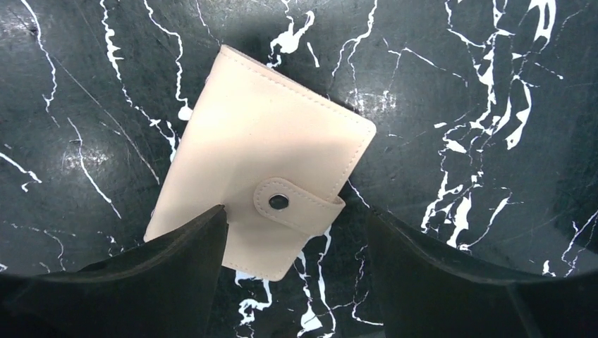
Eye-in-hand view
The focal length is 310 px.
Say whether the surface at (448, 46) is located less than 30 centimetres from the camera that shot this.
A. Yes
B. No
A. Yes
